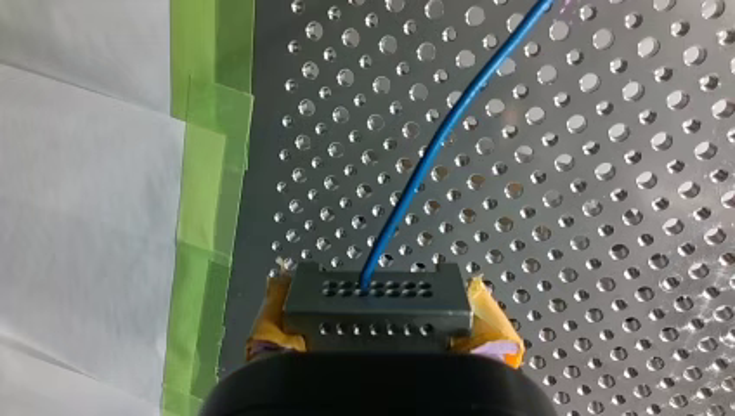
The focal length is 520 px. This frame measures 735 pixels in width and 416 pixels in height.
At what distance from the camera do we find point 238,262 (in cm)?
33.9

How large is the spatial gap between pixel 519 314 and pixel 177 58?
245mm

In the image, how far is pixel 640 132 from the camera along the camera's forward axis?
25.3 cm

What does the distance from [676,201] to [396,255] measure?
148 mm

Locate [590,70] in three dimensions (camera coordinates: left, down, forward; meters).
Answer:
(-0.105, -0.072, 0.249)

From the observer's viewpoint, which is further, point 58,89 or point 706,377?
point 58,89

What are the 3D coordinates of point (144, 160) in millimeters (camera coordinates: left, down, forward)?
(142, -39, 331)

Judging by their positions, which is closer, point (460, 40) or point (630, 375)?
point (460, 40)

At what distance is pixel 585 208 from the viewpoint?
0.274 m

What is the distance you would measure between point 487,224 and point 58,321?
0.347 m

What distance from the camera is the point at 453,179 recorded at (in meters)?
0.284

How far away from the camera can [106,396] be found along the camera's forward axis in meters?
0.426

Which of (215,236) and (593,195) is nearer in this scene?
(593,195)

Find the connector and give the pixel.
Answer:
(378, 293)

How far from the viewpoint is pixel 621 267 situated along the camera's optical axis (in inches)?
11.00

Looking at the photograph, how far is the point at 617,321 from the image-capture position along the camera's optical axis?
11.45 inches

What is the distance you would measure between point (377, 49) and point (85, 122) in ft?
0.642

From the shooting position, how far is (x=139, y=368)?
1.320ft
